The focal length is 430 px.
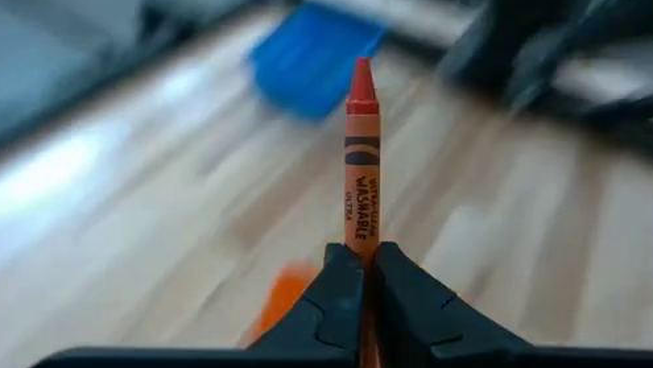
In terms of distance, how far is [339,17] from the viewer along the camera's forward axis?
55.9 centimetres

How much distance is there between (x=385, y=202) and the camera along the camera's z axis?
0.425m

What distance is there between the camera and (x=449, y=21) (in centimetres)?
67.0

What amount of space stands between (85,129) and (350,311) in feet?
1.571

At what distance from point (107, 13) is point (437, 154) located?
238.9 cm

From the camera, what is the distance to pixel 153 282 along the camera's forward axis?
0.346 meters

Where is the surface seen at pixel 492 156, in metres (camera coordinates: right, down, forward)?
(0.189, -0.031, 0.485)

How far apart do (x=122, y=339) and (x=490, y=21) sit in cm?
50.3

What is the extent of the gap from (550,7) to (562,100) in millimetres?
118

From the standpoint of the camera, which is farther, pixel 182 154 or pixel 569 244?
pixel 182 154

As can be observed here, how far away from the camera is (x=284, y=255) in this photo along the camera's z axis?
374 millimetres

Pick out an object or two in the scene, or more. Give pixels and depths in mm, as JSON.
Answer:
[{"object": "orange crayon", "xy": [360, 149], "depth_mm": 96}]

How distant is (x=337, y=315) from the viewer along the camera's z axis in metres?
0.067

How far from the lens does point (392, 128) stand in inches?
19.84

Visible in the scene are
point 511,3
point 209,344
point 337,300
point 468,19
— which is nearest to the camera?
point 337,300

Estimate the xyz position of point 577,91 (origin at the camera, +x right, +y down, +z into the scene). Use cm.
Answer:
(32.4, -11.9, 55.1)

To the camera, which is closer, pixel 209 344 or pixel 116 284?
pixel 209 344

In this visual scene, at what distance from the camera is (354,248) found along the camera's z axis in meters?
0.099
